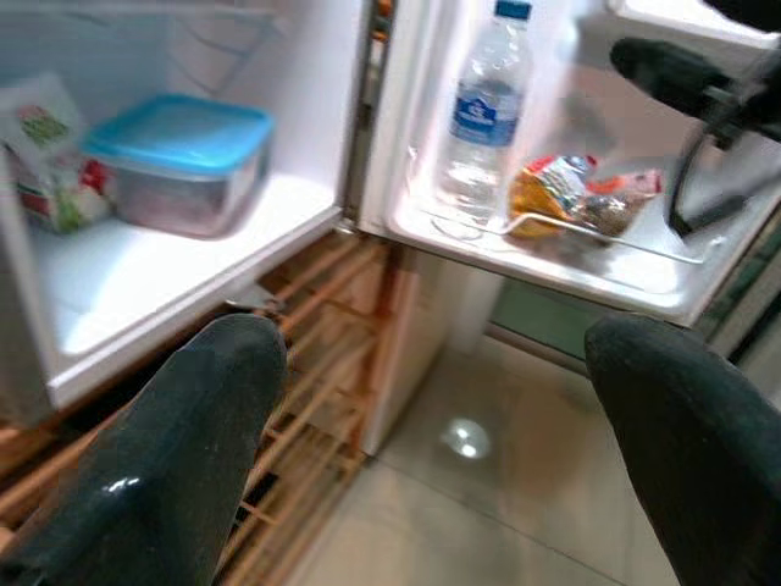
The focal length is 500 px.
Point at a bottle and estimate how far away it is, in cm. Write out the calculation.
Location: (497, 70)
Edges: (455, 101), (519, 117)
Apparent size = √((519 - 455)² + (117 - 101)²) = 66 px
Real size ≈ 6.4 cm
Depth = focal length · real size / apparent size = 500 · 6.4 / 66 = 48.5 cm
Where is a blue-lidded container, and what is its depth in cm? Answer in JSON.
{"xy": [188, 158], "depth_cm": 43.9}
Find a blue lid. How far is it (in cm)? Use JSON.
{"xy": [166, 145], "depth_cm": 44.9}
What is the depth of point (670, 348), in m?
0.080
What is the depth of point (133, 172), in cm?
42.6
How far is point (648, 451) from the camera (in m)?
0.080
